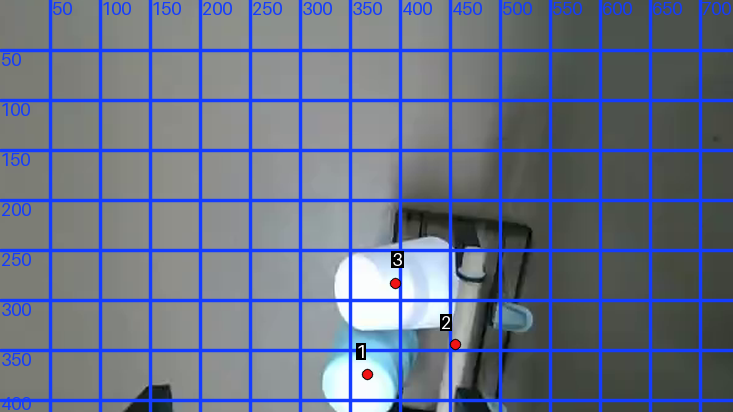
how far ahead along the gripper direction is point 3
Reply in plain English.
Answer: 19.4 centimetres in the pointing direction.
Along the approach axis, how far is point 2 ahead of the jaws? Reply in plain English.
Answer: Approximately 16.6 centimetres.
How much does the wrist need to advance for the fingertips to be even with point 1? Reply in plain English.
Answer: Looks like 19.0 centimetres.
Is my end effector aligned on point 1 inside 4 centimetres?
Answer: No.
